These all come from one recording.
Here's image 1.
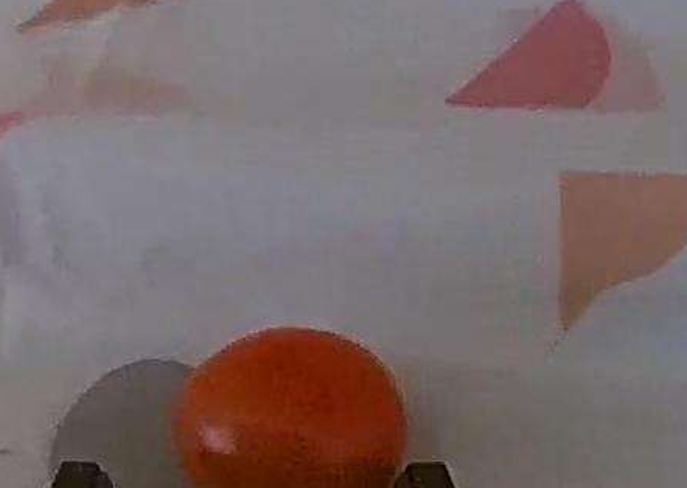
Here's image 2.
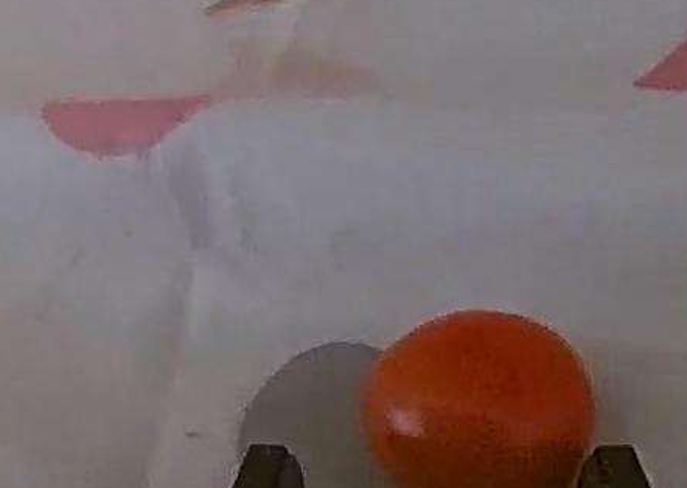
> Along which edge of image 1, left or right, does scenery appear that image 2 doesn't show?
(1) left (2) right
2
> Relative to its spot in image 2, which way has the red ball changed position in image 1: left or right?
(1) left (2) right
1
